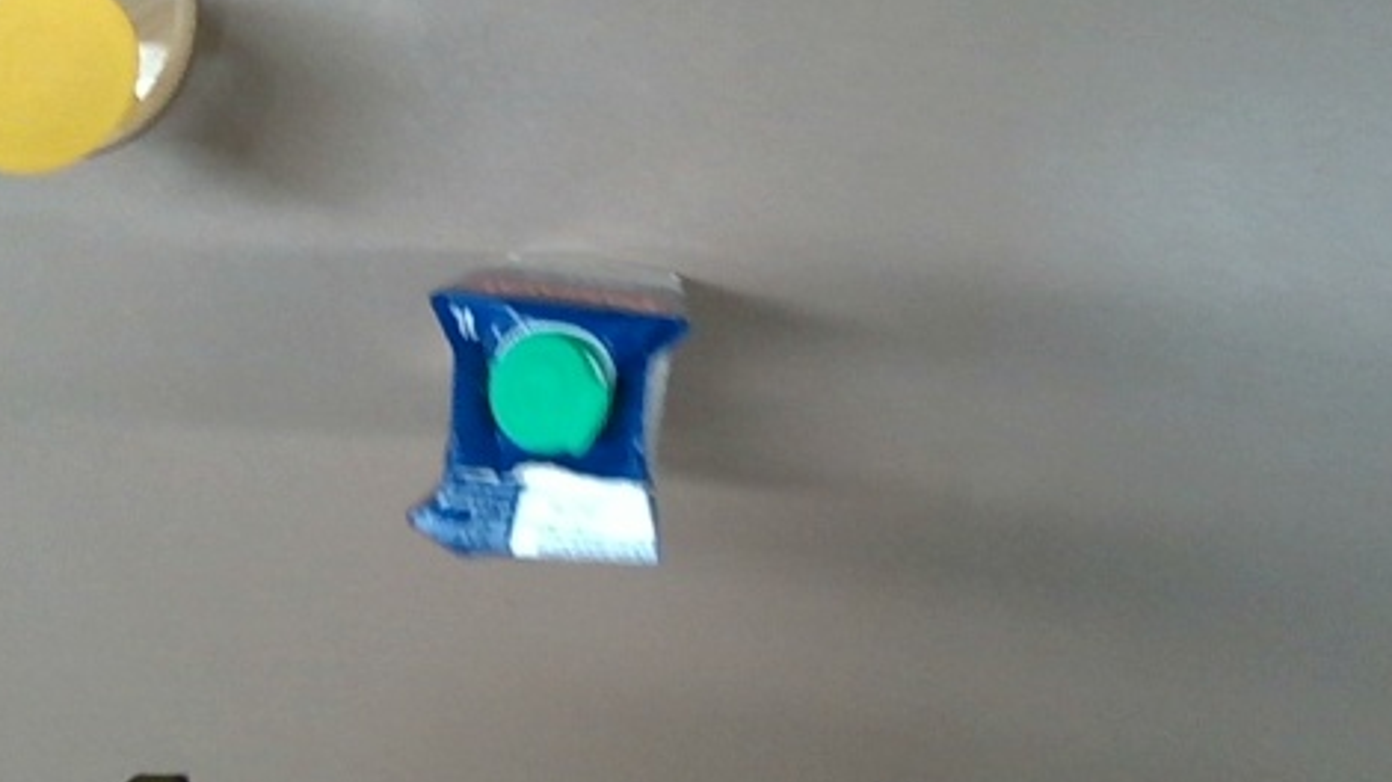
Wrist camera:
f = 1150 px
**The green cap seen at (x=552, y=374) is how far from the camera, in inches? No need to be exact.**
12 inches.

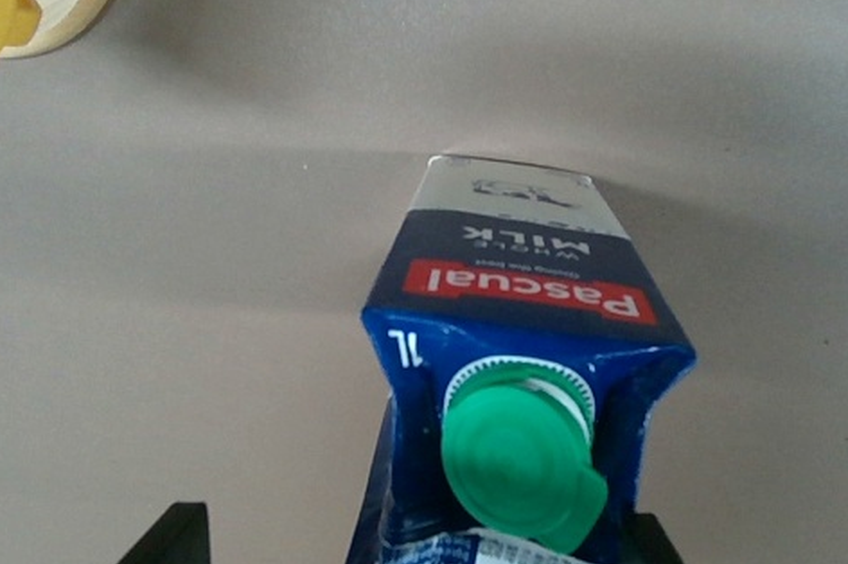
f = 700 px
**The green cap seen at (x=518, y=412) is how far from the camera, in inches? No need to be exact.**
5 inches.

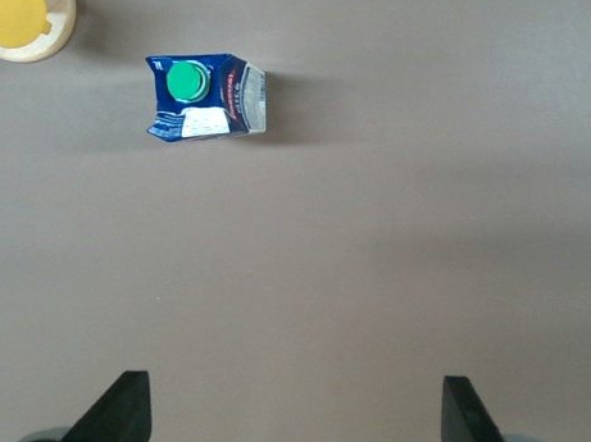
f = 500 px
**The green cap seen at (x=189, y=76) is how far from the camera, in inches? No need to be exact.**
15 inches.

